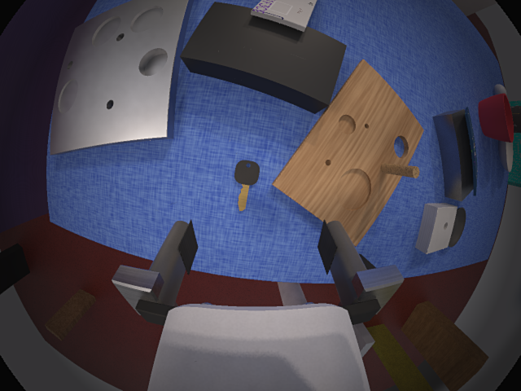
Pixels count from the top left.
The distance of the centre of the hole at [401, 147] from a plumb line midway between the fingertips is 0.188 m.
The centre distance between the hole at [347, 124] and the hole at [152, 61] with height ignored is 0.208 m.
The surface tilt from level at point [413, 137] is 0 degrees.
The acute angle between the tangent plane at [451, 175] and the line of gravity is 0 degrees.
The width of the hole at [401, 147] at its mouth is 0.027 m.
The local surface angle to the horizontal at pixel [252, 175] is 0 degrees.
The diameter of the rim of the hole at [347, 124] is 0.021 m.
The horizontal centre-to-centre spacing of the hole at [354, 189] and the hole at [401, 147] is 0.086 m.
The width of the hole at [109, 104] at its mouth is 0.011 m.
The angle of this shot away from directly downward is 12 degrees.
